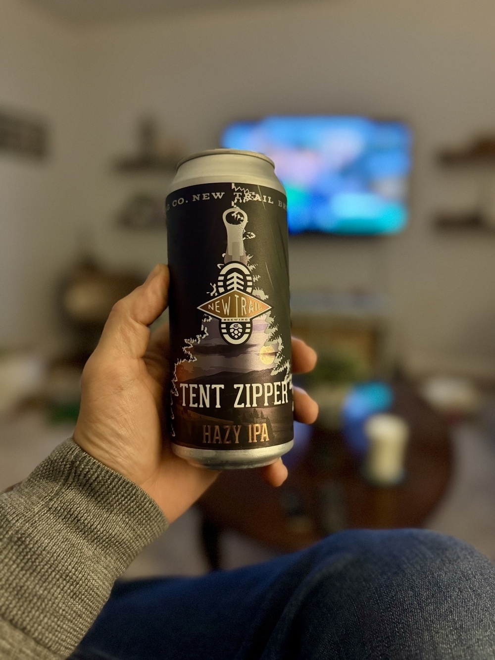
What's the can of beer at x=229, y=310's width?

It's about 0.06 m across.

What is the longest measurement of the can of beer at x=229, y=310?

0.16 m.

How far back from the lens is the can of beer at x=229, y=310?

Estimated at 0.32 m.

